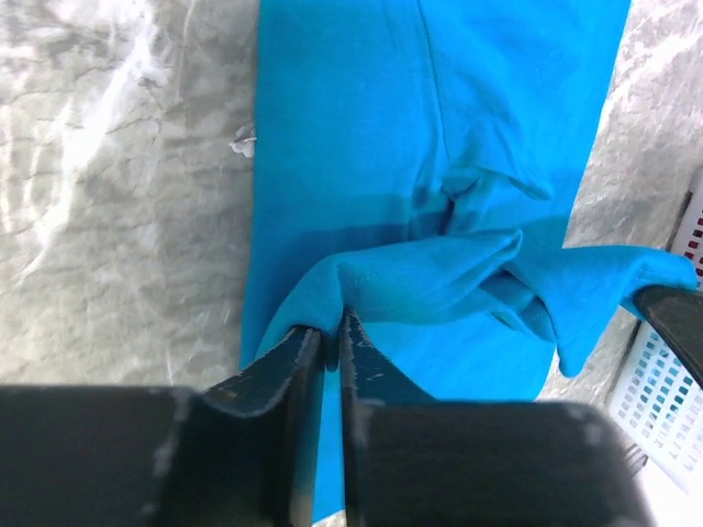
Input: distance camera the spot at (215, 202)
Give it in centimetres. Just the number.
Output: 15.6
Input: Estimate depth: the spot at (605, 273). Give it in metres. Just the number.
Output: 0.193
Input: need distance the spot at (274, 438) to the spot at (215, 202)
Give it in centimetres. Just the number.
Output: 12.5
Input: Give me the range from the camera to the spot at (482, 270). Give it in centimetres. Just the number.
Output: 16.2
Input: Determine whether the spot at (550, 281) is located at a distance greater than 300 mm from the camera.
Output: no
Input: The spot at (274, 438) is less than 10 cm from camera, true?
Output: yes
